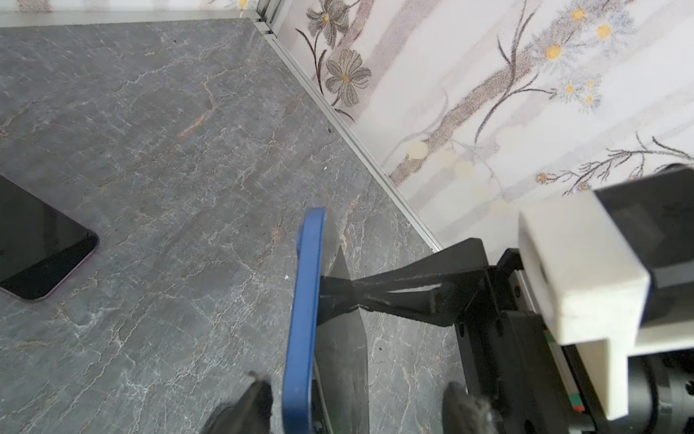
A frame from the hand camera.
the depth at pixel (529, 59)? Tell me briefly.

I'd say 19.3 inches.

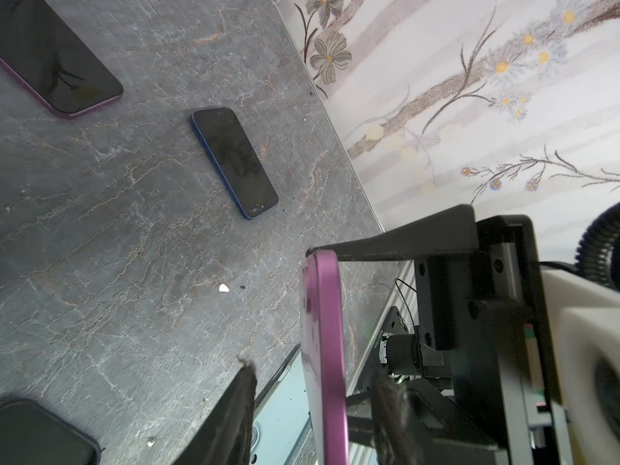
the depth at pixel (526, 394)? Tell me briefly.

I'd say 4.1 inches.

